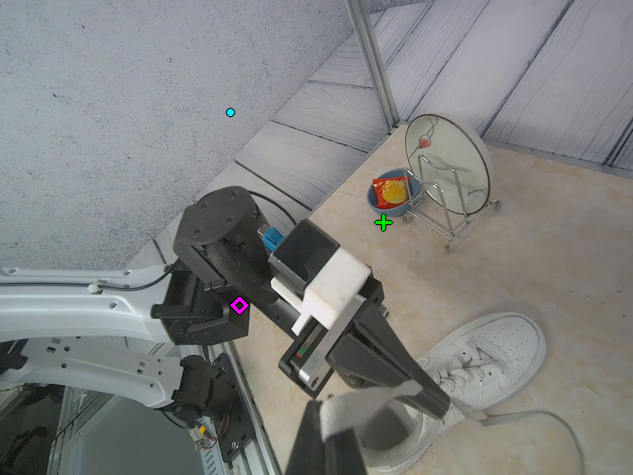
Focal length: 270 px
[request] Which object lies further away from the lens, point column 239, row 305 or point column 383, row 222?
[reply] point column 383, row 222
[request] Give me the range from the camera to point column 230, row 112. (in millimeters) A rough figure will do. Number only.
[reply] 611
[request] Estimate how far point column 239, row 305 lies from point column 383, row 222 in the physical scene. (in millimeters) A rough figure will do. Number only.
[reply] 414
